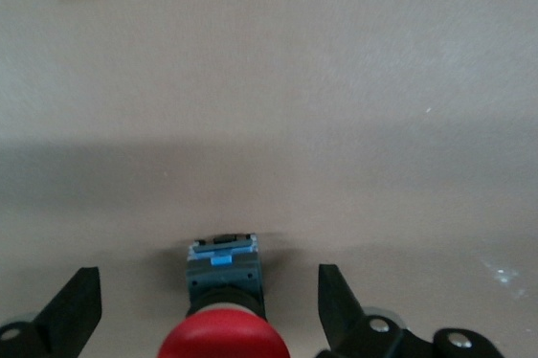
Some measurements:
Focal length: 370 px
Question: Give me the depth of the red button at (223, 335). Give it in cm. No need to be exact. Just the number.
Answer: 11

